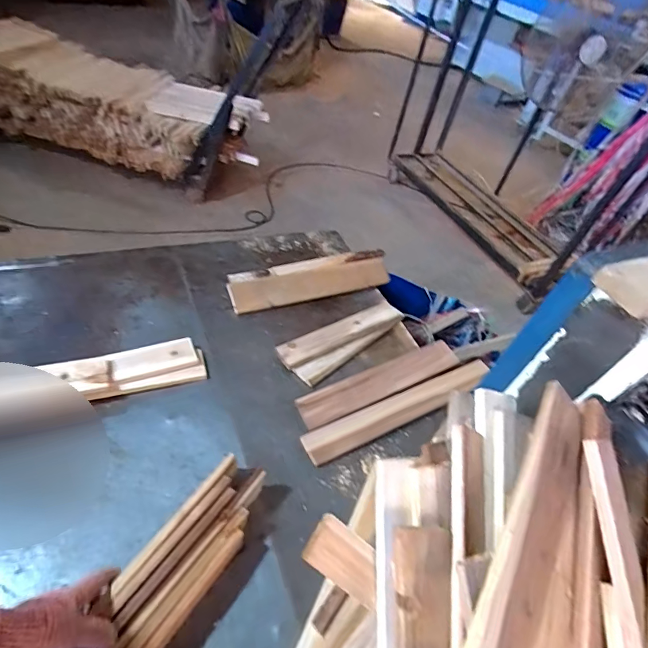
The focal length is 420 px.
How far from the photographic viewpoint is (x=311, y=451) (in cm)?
78.3

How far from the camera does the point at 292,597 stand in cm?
61.8

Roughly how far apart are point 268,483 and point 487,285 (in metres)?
1.830

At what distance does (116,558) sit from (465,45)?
279.3 cm

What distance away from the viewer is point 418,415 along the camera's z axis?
877 mm

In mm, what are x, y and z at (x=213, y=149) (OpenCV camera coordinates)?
(-562, -889, 2119)

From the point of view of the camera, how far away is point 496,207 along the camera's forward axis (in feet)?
8.528

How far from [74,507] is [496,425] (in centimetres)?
66.7

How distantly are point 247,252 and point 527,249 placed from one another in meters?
2.016

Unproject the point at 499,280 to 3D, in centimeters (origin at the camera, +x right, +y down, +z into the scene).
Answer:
(94.5, -23.6, 223.8)

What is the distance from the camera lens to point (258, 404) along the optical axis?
828 millimetres

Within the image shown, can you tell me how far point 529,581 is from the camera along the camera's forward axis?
1.311 feet

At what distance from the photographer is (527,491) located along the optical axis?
446 millimetres

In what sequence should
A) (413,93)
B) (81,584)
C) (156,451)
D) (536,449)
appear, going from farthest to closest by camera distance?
1. (413,93)
2. (156,451)
3. (81,584)
4. (536,449)

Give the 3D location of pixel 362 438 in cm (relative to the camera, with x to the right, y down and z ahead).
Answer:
(7.6, 22.4, 81.5)

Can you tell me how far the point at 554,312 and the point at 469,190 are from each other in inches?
88.47

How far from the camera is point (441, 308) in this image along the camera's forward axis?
4.719 ft

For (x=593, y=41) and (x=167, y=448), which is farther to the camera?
(x=593, y=41)

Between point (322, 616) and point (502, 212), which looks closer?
point (322, 616)

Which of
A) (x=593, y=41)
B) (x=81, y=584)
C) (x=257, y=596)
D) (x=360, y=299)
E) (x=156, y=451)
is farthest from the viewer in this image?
(x=593, y=41)

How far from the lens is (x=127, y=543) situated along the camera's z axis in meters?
0.645

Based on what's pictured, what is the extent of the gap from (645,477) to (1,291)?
1.239 metres

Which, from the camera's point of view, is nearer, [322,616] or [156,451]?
[322,616]
